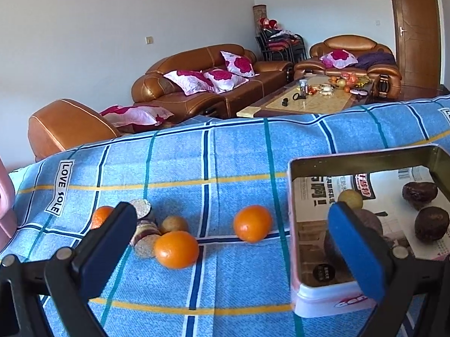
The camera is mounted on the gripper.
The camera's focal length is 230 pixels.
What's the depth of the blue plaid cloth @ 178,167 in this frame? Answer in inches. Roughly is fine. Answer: around 11 in
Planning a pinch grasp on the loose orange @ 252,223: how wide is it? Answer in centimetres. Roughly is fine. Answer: around 4 cm
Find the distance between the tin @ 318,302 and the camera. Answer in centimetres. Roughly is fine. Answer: around 11 cm
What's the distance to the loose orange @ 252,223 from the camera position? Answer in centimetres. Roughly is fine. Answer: around 20 cm
